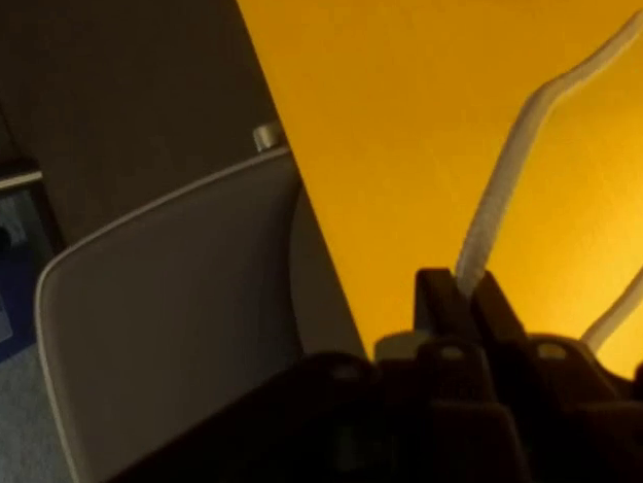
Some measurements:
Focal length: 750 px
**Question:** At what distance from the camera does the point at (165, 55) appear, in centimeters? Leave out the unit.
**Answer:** 183.6

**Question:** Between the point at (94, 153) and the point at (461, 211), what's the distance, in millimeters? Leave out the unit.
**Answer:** 1669

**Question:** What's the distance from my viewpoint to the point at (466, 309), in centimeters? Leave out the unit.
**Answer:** 15.1

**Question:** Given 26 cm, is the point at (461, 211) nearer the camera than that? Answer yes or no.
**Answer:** No

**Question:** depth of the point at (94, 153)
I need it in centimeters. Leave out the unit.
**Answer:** 206.0

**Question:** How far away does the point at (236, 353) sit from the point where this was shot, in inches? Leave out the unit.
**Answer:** 27.8

